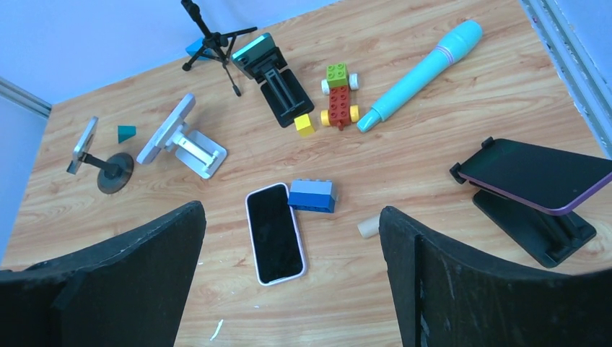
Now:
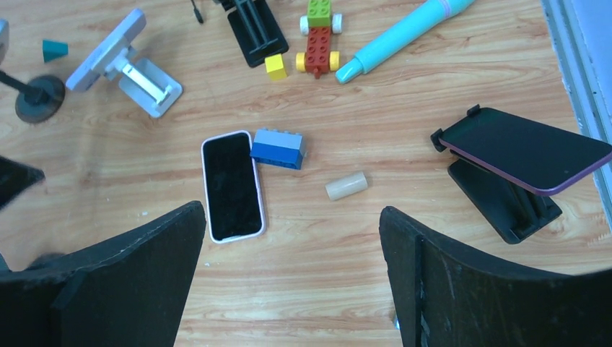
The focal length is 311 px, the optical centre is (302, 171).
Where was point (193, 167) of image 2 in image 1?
[239, 218]
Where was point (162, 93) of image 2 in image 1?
[211, 158]
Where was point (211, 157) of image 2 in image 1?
[255, 209]
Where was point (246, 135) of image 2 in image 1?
[283, 186]
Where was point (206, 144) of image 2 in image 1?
[249, 197]
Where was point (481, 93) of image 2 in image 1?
[495, 125]
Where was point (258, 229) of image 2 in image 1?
[300, 270]
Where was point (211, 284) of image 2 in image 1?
[262, 325]
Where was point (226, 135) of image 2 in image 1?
[266, 188]
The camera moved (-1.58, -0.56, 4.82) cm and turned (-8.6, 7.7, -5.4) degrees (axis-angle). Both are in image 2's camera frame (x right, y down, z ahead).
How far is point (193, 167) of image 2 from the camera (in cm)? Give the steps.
Match in image 1: (239, 218)
Lens distortion: small
With the camera's turn undone = (239, 218) rotated by (8.6, -7.7, 5.4) degrees = (193, 164)
Disparity in y = 164 - 167 = -3 px, too small to triangulate
Depth by eye ≈ 45.4 cm
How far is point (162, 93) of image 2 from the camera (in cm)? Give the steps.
Match in image 1: (211, 158)
Lens distortion: small
With the camera's turn undone = (211, 158) rotated by (8.6, -7.7, 5.4) degrees = (165, 97)
Disparity in y = 97 - 93 = 4 px, too small to triangulate
Depth by eye ≈ 46.5 cm
